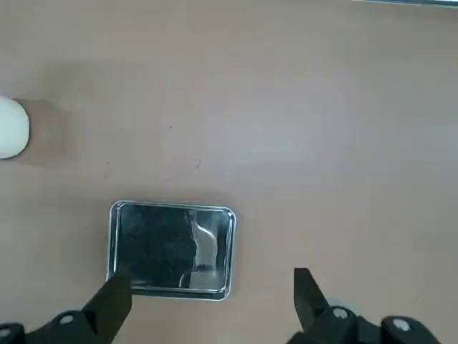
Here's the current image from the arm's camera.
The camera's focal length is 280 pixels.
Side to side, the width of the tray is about 26.4 cm.
